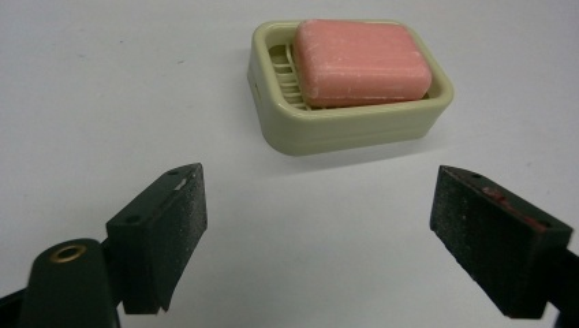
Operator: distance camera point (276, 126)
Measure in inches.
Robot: 6.6 in
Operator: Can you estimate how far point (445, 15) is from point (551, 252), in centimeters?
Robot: 30.6 cm
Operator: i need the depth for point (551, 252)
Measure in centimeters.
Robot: 6.3 cm
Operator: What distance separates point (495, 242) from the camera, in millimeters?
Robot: 72 mm
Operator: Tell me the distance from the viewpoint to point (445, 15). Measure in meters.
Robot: 0.297 m
